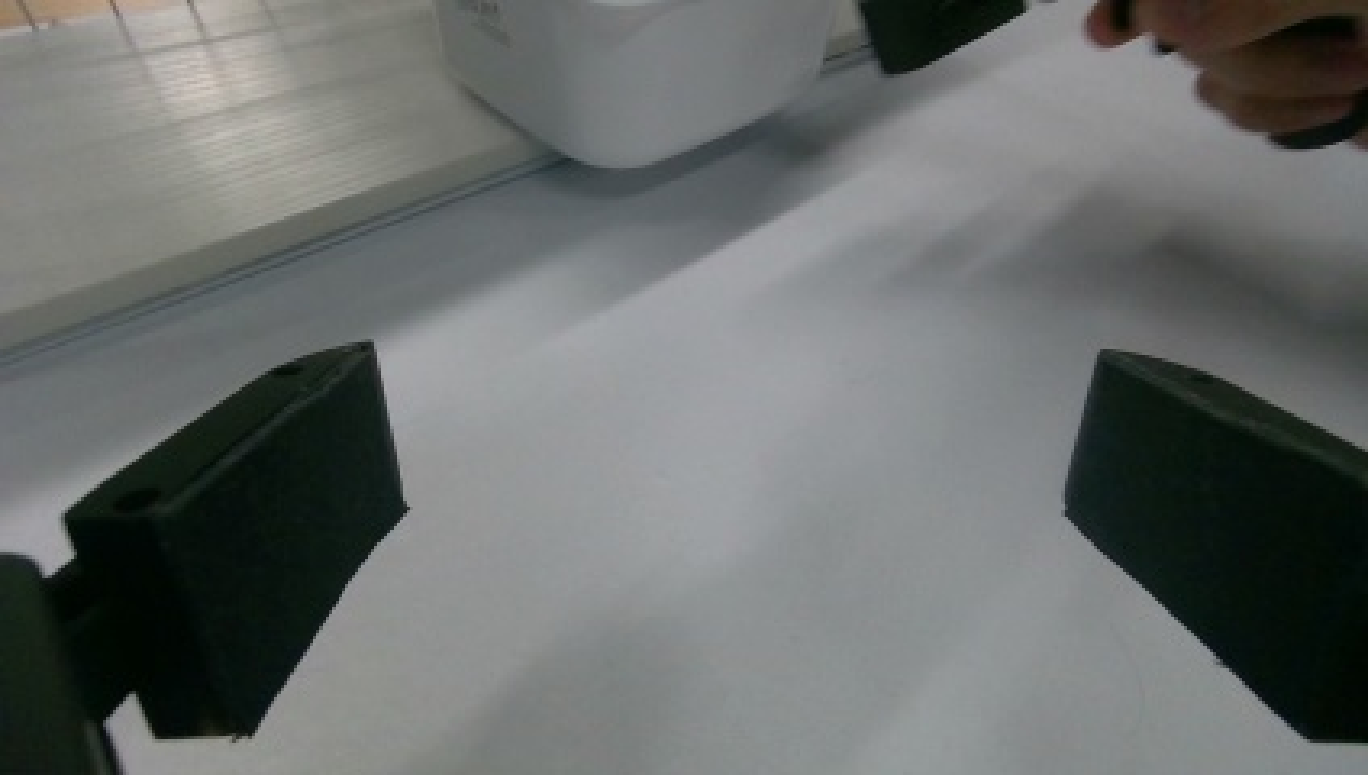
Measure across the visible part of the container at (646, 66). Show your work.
True size ≈ 11.9 cm
Edges: (462, 85), (804, 85)
Size in the image = 804 - 462 = 342 px
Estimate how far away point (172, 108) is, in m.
0.226
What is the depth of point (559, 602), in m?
0.147
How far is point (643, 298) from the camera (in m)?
0.212
